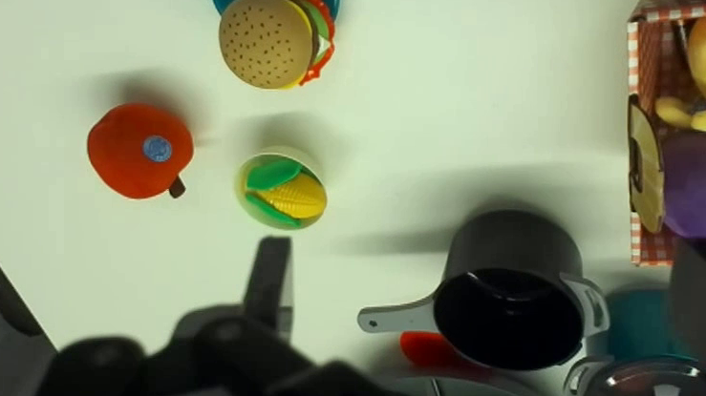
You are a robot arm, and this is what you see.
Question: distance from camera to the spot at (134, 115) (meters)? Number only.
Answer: 0.568

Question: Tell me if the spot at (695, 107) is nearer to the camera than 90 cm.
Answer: yes

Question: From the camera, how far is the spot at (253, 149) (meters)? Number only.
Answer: 0.609

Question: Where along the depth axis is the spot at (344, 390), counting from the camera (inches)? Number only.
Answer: 3.7

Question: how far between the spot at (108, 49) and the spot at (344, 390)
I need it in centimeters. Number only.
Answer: 54.5

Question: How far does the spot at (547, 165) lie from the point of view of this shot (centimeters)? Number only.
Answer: 55.4

